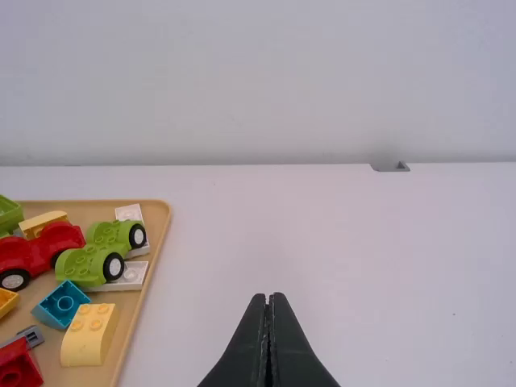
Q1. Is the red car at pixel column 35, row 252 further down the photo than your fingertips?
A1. No.

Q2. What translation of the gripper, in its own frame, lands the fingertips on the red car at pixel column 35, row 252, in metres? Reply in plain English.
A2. Using the gripper's own axes, the move from the fingertips to the red car at pixel column 35, row 252 is 0.250 metres to the left, 0.132 metres down and 0.208 metres forward.

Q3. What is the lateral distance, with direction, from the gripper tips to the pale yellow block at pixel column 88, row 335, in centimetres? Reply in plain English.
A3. The sideways correction needed to align the end effector with the pale yellow block at pixel column 88, row 335 is 14.9 centimetres to the left.

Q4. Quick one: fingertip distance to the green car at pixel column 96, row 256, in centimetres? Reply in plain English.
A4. The gap from the gripper tips to the green car at pixel column 96, row 256 is around 27.2 centimetres.

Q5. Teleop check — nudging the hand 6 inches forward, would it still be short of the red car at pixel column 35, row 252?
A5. Yes.

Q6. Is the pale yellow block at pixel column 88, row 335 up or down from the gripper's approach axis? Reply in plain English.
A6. In the gripper frame, the vertical direction toward the pale yellow block at pixel column 88, row 335 is down.

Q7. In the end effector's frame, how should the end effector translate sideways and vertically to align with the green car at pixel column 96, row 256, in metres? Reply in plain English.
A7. The alignment correction needed for the green car at pixel column 96, row 256 in gripper coordinates is 0.167 metres to the left and 0.116 metres down.

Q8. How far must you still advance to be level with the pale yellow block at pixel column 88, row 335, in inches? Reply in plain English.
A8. The gripper's remaining advance to be level with the pale yellow block at pixel column 88, row 335 is 4.5 inches.

